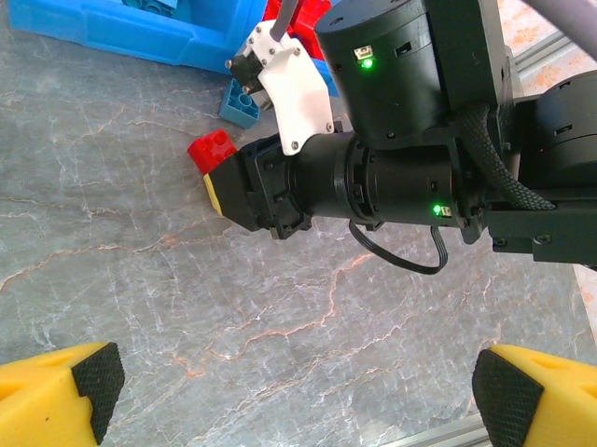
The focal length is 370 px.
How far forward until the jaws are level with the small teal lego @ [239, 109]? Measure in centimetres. 27.9 centimetres
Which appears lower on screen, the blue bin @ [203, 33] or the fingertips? the fingertips
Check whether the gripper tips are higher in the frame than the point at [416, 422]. yes
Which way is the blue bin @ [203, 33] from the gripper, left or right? left
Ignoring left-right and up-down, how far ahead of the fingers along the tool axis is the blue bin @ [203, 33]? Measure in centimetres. 25.3 centimetres
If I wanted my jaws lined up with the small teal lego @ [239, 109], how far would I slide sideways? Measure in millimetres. left 56 millimetres
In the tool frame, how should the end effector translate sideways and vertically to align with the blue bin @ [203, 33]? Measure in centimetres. left 7.6 centimetres; up 8.3 centimetres
